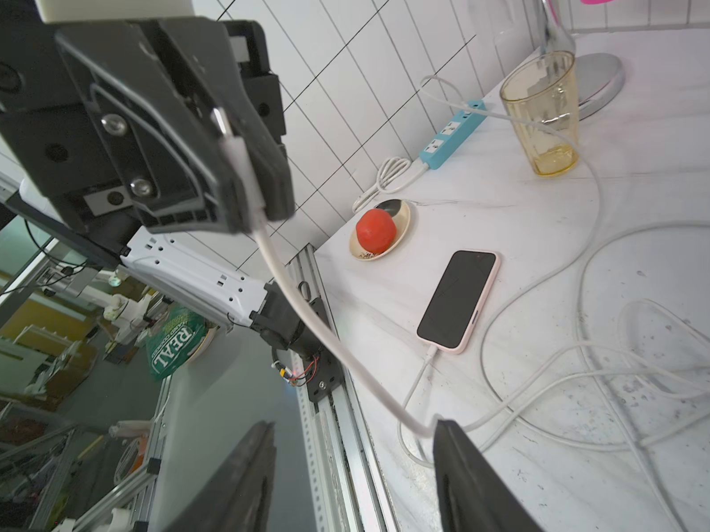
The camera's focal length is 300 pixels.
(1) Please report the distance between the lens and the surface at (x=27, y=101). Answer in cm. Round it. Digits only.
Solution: 9
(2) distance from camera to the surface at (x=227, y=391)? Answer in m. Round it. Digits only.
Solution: 0.67
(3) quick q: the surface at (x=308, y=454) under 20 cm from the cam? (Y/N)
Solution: N.
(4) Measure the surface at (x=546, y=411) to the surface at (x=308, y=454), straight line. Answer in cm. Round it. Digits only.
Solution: 33
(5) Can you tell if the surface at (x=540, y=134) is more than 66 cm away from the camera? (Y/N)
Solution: N.
